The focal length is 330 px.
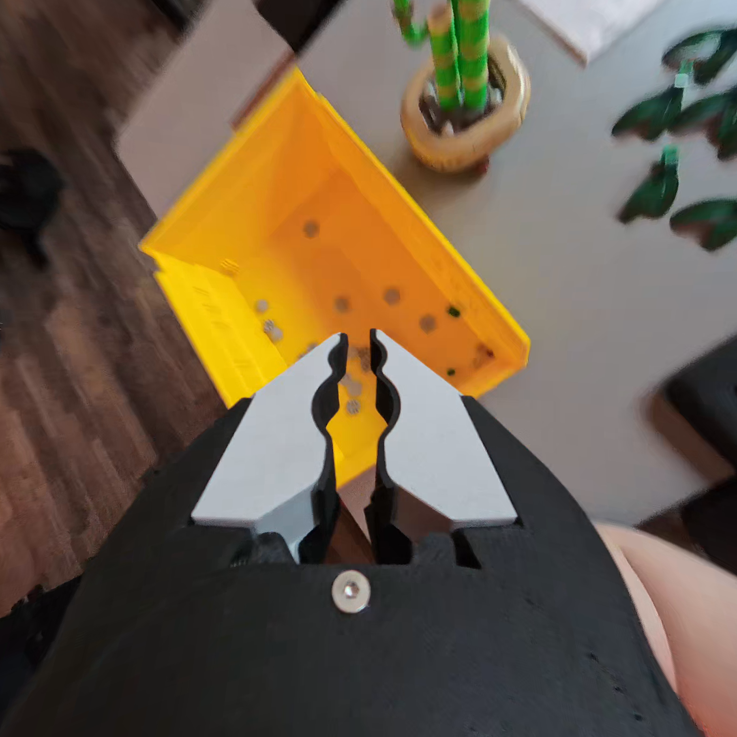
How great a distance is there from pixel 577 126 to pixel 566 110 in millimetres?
19

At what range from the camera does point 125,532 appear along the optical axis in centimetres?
6.2

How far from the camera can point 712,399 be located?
0.785 ft

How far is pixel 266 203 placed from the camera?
13.33 inches

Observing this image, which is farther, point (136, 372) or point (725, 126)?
point (136, 372)

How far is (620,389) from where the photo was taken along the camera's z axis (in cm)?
27.3

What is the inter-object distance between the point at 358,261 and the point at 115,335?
162.7 cm

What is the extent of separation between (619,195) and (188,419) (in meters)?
1.476

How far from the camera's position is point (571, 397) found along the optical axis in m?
0.284

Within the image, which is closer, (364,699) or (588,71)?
(364,699)

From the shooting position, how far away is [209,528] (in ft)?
0.206

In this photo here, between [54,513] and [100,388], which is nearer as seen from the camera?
[100,388]

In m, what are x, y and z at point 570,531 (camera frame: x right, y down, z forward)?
(0.038, 0.031, 0.063)

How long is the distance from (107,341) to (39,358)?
20.49 inches

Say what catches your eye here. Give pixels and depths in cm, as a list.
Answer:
- yellow bin [233, 337]: 32.7 cm
- green bamboo model [462, 54]: 21.7 cm

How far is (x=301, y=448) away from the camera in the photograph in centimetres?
7.9

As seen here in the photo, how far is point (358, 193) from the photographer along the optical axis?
0.343 meters

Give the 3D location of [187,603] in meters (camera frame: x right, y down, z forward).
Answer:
(-0.027, 0.035, 0.049)
